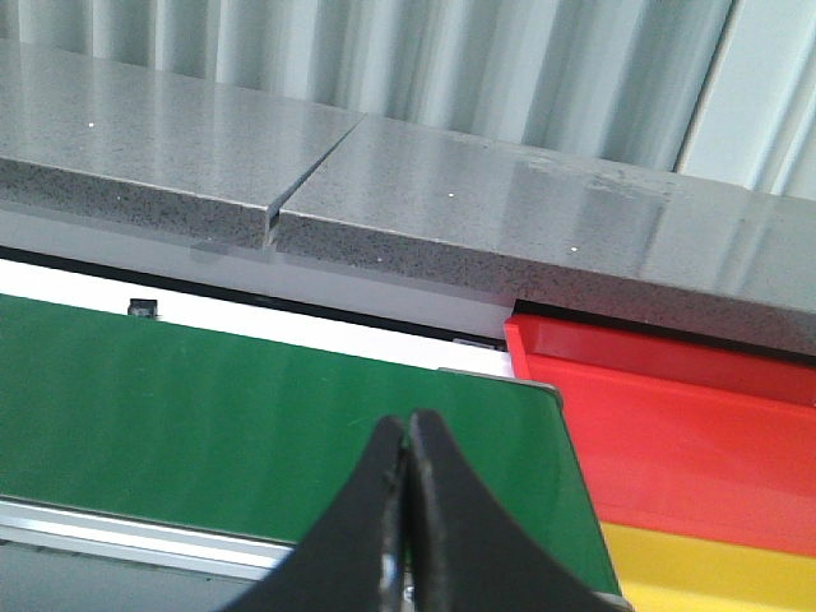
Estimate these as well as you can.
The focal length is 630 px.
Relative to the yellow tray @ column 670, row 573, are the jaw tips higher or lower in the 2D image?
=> higher
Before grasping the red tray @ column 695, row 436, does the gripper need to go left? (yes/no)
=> no
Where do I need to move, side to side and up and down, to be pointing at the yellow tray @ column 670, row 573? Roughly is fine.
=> right 14cm, down 19cm
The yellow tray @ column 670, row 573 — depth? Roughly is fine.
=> 35cm
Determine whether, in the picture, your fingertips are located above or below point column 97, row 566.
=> above
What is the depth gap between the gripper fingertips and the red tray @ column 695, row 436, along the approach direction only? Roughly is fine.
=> 33cm
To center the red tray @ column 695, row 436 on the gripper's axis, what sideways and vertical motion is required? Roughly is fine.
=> right 22cm, down 21cm
